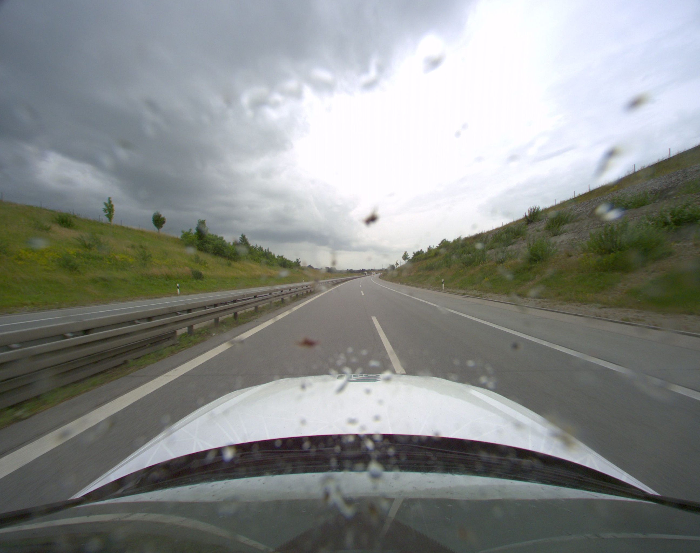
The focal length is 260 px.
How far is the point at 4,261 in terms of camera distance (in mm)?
18609

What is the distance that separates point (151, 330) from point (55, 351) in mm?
1636

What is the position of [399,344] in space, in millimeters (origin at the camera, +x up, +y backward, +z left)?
(-1531, -5807, -986)

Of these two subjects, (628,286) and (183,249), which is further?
(183,249)

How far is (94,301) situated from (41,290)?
8.74 feet

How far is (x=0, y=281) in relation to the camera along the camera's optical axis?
15991 millimetres

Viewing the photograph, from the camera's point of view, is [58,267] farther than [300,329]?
Yes

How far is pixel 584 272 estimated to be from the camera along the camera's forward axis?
46.2ft

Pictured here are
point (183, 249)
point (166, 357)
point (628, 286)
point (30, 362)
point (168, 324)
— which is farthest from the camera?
point (183, 249)

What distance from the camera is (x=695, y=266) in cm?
964

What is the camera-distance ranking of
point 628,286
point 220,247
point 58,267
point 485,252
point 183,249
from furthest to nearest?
point 220,247 → point 183,249 → point 485,252 → point 58,267 → point 628,286

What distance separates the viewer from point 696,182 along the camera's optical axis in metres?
18.6

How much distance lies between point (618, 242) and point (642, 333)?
28.4 feet

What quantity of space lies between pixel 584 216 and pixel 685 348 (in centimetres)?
2679

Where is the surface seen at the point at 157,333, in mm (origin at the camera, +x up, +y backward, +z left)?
(-1205, -5461, 4107)

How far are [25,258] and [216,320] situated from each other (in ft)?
78.2

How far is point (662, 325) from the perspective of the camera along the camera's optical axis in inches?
287

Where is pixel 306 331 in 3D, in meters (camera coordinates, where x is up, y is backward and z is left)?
(-1.57, -7.42, 1.37)

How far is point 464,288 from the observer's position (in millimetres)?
23377

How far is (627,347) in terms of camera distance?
5.51 m

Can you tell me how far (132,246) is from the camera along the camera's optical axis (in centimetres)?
3733

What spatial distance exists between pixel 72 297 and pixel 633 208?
140ft

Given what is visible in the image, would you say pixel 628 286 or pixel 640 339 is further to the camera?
pixel 628 286
